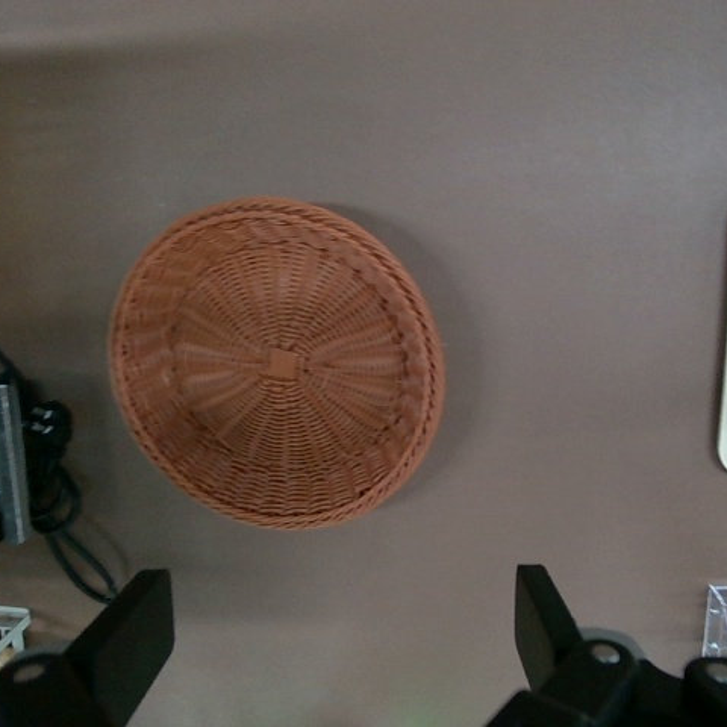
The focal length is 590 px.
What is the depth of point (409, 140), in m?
0.498
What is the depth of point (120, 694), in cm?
11.7
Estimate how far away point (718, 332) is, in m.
0.525
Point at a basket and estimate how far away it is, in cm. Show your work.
Location: (279, 370)
Opposite edges: (159, 237), (396, 488)
Size in the image = sqrt((396 - 159)**2 + (488 - 237)**2) = 345 px
True size ~ 29.0 cm
Distance = focal length * true size / size in the image = 590 * 29.0 / 345 = 49.6 cm
